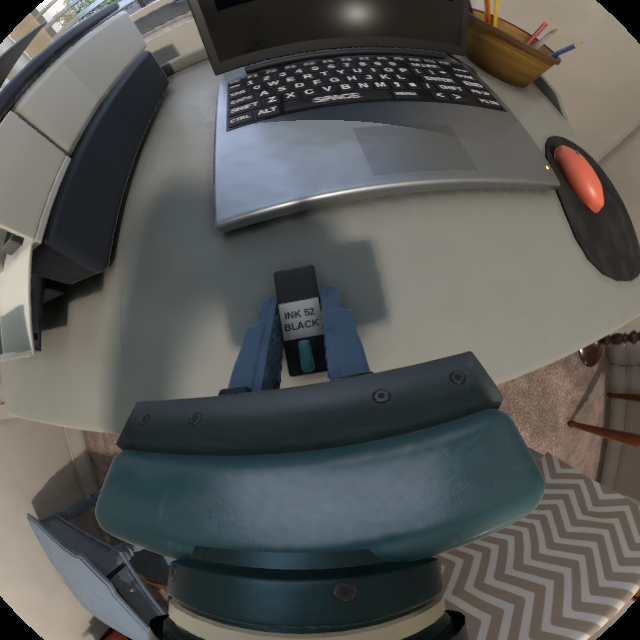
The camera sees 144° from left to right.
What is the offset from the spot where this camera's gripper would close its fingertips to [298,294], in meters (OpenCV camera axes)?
(-0.001, -0.006, -0.014)

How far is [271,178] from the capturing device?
0.582ft

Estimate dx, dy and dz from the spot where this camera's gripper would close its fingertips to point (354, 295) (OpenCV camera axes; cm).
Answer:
(3.5, -0.9, 2.7)

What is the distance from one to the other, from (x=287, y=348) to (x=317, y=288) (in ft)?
0.12

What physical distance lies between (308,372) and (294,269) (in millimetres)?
57

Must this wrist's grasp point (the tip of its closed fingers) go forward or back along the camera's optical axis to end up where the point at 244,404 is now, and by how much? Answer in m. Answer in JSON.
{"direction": "back", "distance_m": 0.088}

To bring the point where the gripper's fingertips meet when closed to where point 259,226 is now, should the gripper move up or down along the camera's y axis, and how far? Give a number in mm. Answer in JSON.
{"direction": "up", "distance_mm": 67}

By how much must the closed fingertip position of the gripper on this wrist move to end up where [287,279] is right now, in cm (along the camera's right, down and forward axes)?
(-0.7, -1.4, -1.2)

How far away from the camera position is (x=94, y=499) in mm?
758

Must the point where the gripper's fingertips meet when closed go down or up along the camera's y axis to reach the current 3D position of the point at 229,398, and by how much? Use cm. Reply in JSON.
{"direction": "down", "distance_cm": 3.0}

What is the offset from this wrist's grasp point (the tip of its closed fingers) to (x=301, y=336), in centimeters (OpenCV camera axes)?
(0.1, 1.7, -1.7)

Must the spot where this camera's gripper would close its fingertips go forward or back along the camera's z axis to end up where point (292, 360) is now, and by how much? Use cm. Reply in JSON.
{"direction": "back", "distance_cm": 1.8}

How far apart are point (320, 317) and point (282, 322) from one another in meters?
0.02

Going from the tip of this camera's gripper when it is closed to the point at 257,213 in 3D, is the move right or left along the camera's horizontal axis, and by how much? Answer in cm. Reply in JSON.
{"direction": "left", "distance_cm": 3.6}

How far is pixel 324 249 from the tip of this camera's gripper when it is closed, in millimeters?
57

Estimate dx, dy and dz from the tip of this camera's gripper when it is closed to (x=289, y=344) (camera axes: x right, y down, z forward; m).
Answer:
(-0.006, 0.021, -0.017)

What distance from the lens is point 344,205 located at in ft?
0.62

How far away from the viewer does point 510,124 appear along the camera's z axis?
0.17 metres

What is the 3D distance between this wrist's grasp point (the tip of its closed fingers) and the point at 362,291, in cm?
5.1

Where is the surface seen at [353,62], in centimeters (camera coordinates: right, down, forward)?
(4.1, -31.8, 19.7)
